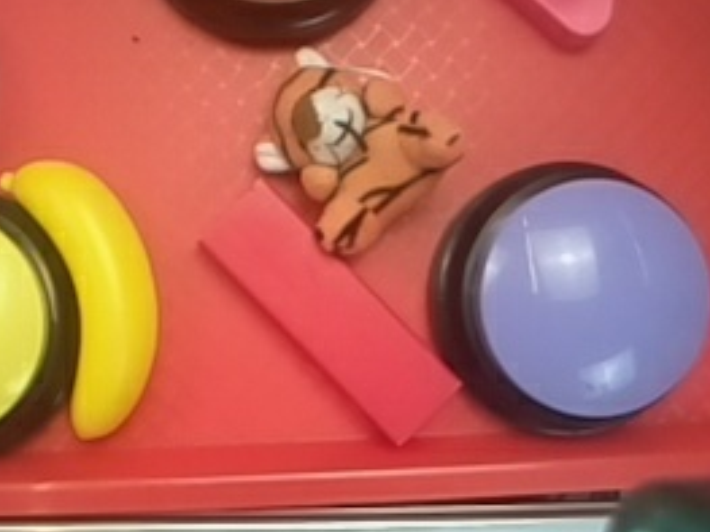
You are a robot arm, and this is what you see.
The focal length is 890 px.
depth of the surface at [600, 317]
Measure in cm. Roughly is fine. 27 cm
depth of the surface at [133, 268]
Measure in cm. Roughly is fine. 27 cm
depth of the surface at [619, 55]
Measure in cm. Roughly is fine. 31 cm
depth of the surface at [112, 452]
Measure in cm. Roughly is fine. 28 cm
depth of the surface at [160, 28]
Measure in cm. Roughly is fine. 29 cm
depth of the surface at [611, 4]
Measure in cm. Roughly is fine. 30 cm
